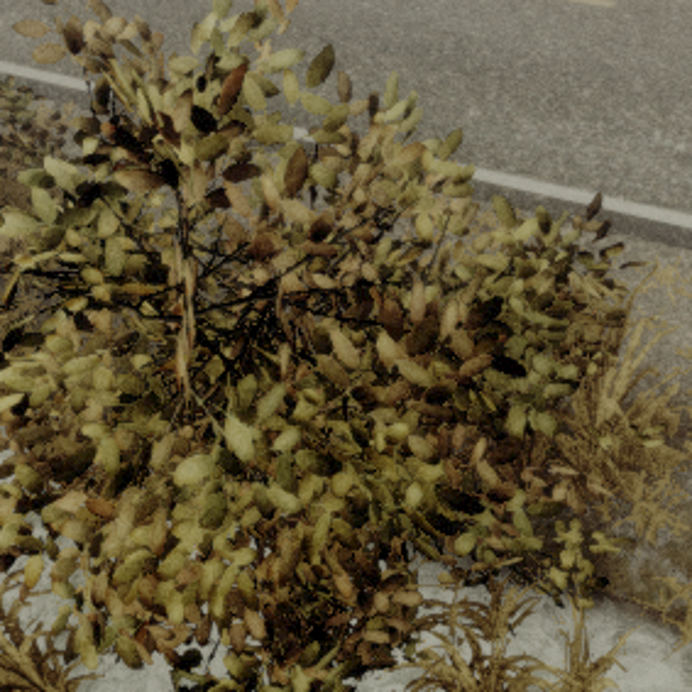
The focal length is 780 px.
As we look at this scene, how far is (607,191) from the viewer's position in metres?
7.56

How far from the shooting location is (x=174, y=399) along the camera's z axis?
10.2ft

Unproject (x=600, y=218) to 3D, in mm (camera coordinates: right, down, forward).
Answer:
(2494, -1226, 7429)

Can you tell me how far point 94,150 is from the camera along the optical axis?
3.62 metres

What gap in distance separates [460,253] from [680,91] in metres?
6.11

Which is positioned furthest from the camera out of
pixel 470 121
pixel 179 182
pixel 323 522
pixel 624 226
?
pixel 470 121

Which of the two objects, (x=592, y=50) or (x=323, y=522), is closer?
(x=323, y=522)

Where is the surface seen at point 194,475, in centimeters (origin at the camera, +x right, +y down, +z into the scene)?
(-51, 47, 285)

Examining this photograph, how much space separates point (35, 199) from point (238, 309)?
0.91 m

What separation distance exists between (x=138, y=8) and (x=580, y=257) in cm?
938

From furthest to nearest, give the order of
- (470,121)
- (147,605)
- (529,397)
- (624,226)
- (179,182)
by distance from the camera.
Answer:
1. (470,121)
2. (624,226)
3. (529,397)
4. (147,605)
5. (179,182)

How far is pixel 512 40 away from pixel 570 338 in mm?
6951

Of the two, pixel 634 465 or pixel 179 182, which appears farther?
pixel 634 465

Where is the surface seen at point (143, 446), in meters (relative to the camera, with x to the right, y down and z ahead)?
(-0.71, 0.38, 2.98)

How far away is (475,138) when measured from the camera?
8.43 meters

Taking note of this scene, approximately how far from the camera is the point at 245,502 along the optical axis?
10.9 ft

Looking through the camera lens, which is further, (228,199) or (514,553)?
(514,553)

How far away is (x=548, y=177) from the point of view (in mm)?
7852

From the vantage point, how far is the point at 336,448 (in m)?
3.07

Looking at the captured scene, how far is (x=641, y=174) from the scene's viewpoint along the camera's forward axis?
25.0 feet

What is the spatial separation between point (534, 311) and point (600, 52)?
6.75 meters

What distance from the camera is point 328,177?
3.49 m

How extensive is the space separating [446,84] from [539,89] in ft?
3.49
